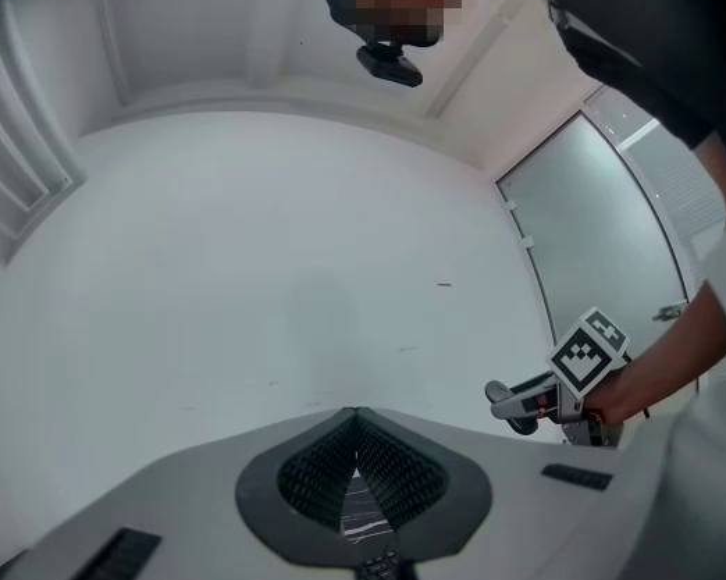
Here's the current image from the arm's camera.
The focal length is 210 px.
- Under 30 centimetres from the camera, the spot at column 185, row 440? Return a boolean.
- False
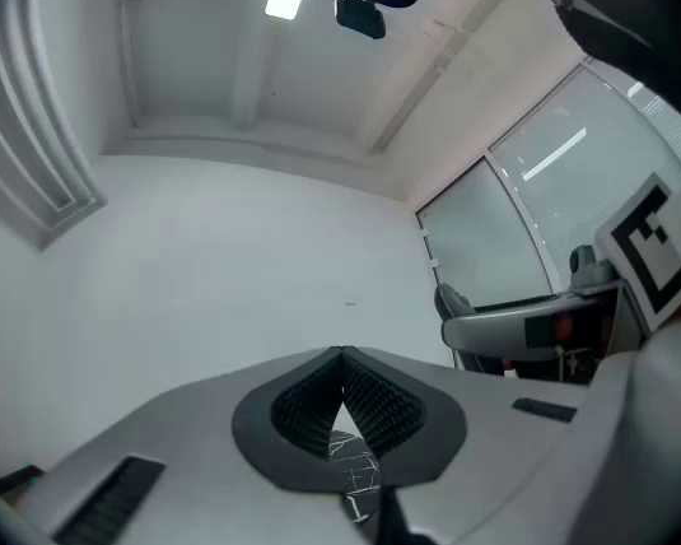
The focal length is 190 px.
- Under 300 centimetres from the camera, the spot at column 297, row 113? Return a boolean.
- True
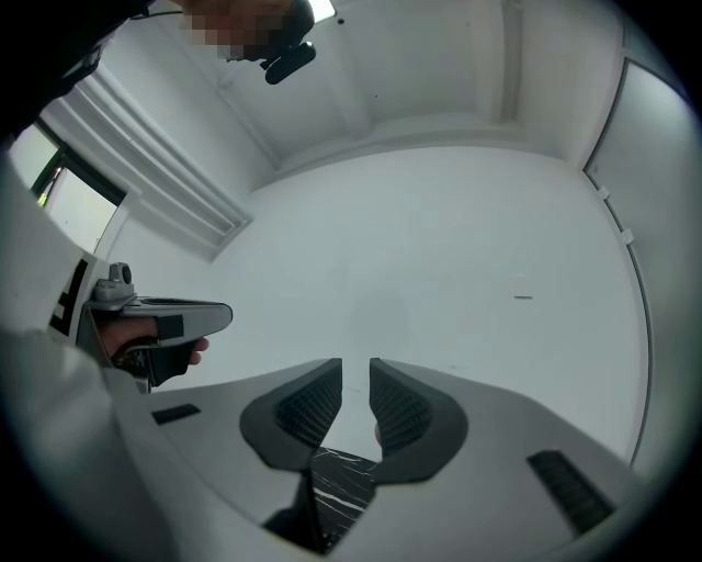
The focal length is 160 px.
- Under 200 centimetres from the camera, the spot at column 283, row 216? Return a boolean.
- True
